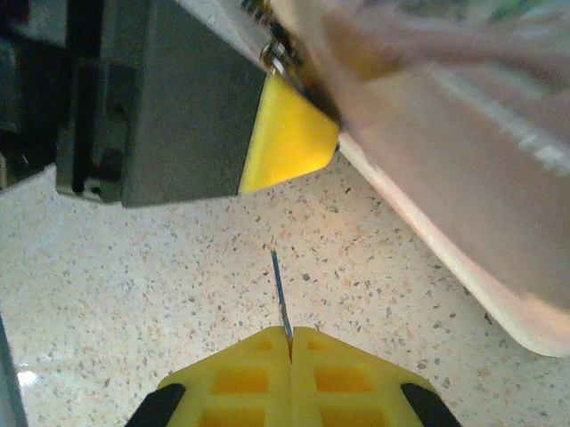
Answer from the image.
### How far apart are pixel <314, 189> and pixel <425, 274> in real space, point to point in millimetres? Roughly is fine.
71 mm.

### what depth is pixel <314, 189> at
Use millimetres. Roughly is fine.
187 mm.

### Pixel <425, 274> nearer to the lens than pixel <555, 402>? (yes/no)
No.

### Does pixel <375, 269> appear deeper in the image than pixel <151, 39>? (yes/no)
Yes.

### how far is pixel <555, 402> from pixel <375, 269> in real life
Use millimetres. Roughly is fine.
75 mm.

